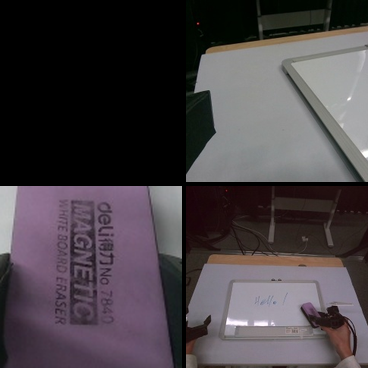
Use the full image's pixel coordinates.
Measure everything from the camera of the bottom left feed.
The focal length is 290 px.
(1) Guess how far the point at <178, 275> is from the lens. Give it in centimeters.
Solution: 8.5 cm.
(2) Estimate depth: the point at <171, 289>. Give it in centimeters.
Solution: 8.6 cm.
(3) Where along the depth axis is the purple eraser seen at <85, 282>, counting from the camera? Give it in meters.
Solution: 0.087 m.
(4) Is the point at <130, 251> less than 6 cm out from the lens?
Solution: No.
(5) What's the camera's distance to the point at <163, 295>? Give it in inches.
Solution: 3.5 in.
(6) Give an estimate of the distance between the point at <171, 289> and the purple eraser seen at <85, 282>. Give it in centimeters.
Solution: 2.4 cm.
